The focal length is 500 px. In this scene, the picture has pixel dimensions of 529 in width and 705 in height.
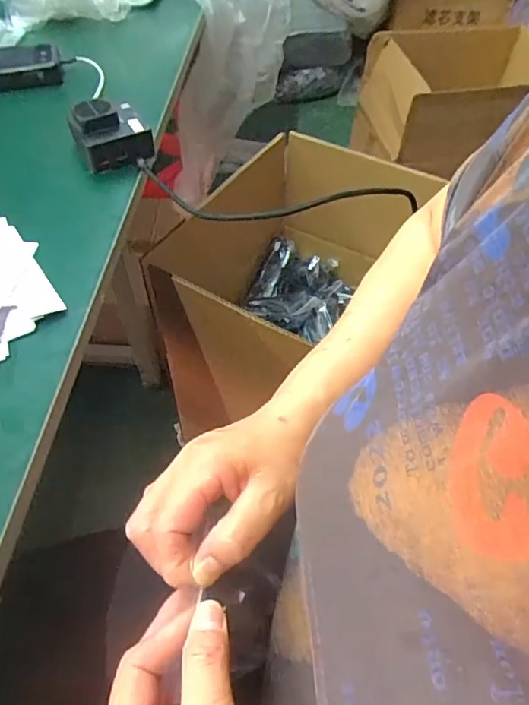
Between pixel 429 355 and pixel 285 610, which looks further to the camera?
pixel 285 610

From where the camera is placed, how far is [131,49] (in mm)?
842

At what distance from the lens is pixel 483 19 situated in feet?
7.232

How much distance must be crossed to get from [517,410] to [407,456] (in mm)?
47

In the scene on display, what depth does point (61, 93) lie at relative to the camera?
0.665 meters

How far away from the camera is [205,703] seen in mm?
227

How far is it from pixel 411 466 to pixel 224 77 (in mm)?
1057

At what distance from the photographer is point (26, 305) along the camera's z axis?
410mm

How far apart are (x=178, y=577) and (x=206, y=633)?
3.2 centimetres

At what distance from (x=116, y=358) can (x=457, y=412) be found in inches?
43.95

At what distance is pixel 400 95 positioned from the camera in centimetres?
150.8

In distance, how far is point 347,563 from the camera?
0.200 meters

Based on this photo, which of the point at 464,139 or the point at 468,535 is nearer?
the point at 468,535

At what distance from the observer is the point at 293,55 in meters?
2.179

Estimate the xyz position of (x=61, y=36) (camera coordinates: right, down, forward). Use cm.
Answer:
(-31.2, -48.4, 76.9)

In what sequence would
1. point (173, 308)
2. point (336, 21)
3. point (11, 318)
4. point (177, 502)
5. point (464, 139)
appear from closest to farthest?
point (177, 502) < point (11, 318) < point (173, 308) < point (464, 139) < point (336, 21)

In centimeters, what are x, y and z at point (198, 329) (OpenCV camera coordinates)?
(-8.4, -3.0, 63.9)

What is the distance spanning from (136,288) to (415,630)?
968mm

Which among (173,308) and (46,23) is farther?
(46,23)

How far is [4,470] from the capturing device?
0.332 metres

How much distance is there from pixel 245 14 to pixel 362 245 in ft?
1.593

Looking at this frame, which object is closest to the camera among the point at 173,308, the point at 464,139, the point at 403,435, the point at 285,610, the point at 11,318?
the point at 403,435

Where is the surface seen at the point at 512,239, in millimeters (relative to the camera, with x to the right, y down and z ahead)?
(85, -39, 172)
